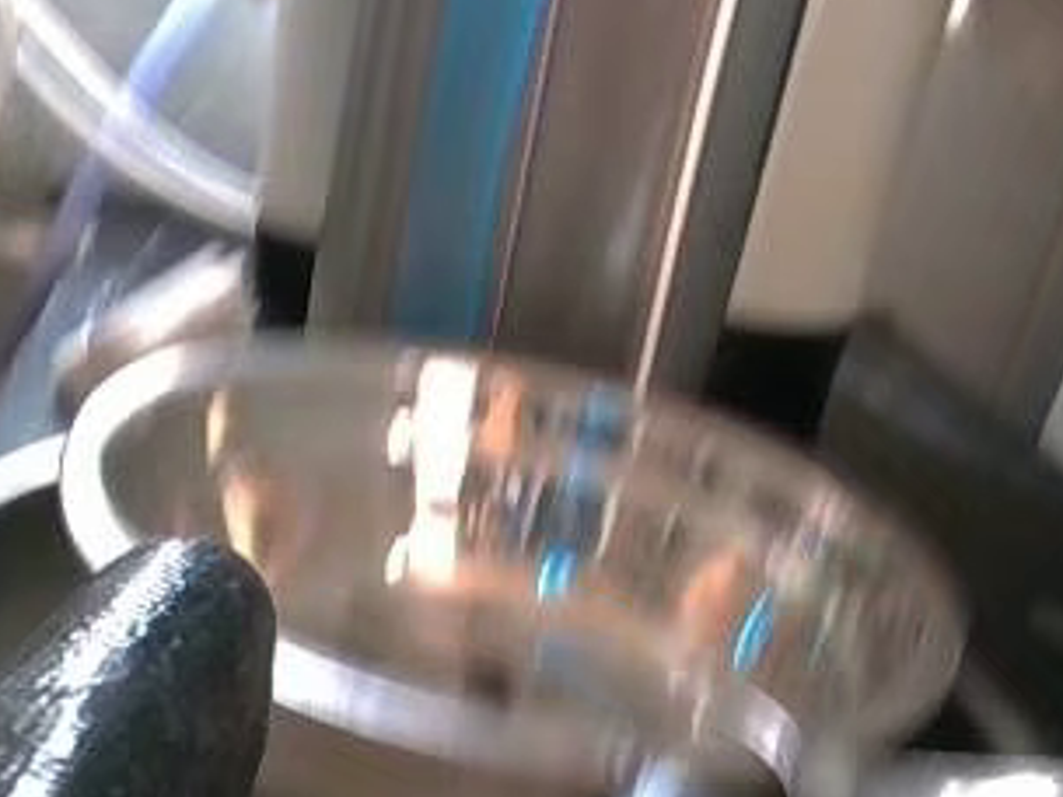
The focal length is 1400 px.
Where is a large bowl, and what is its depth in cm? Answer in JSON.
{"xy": [547, 578], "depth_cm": 26.5}
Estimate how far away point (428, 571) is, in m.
0.26
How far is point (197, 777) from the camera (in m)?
0.08
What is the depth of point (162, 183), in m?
0.50
